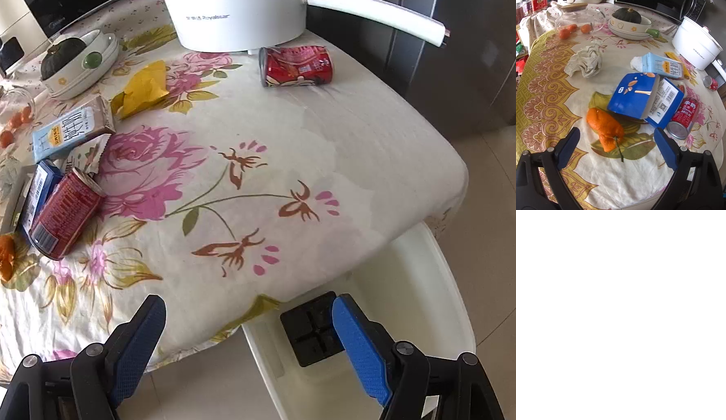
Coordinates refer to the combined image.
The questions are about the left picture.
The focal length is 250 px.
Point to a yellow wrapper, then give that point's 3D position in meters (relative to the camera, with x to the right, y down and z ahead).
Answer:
(146,86), at (-0.145, -0.167, 0.283)

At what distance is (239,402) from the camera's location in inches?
15.17

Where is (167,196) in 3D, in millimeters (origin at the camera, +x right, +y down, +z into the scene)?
(-84, -13, 223)

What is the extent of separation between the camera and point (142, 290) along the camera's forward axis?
184 mm

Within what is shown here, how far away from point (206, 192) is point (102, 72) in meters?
0.36

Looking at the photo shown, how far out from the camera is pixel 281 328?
16.58 inches

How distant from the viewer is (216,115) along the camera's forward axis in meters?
0.27

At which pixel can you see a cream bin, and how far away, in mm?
[432,271], 232 mm

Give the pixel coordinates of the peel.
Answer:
(5, 256)

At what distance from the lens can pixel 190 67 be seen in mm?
326

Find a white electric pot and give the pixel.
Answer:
(240, 4)

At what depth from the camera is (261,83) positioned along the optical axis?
285 millimetres

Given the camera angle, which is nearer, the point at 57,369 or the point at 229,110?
the point at 57,369

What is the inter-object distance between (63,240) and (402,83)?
545mm

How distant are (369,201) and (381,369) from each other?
6.33 inches

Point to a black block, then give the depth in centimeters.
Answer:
(310, 330), 39.8 centimeters

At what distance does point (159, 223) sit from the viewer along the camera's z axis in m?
0.21

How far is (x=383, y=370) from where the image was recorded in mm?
61

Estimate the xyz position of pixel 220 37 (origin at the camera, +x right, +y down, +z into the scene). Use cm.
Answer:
(-5.0, -24.3, 29.3)

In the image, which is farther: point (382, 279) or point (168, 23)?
point (168, 23)

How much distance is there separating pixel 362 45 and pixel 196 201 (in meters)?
0.47

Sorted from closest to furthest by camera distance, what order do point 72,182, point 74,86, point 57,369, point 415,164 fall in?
point 57,369 → point 72,182 → point 415,164 → point 74,86
